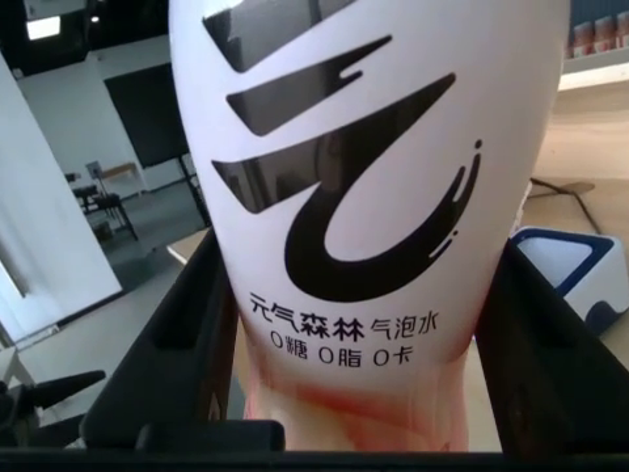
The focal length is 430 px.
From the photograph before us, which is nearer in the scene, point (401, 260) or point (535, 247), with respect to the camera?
point (401, 260)

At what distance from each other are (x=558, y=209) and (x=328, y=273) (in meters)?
0.63

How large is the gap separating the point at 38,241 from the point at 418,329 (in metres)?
3.61

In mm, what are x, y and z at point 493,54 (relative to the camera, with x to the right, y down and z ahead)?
(25, -25, 60)

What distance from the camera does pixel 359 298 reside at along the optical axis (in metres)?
0.08

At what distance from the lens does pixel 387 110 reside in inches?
2.43

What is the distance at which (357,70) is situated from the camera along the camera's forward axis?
0.06 meters

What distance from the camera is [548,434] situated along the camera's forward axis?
0.231 feet

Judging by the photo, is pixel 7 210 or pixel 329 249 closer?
pixel 329 249

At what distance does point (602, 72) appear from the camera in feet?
1.61

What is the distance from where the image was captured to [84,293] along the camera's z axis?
3.29 metres

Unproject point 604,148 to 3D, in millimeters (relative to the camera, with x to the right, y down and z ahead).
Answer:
(424, -127, 624)

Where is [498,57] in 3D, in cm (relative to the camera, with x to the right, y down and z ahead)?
(2.6, -2.5, 6.0)

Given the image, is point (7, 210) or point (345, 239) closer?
point (345, 239)

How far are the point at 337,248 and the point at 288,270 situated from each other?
0.035ft

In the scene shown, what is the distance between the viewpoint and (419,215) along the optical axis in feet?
0.23

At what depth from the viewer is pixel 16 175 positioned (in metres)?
2.99

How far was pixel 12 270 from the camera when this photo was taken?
9.916 feet

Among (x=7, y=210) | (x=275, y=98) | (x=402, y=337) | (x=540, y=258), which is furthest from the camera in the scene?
(x=7, y=210)

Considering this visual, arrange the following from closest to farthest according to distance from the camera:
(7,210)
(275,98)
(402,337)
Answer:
(275,98) → (402,337) → (7,210)

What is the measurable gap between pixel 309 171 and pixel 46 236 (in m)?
3.61
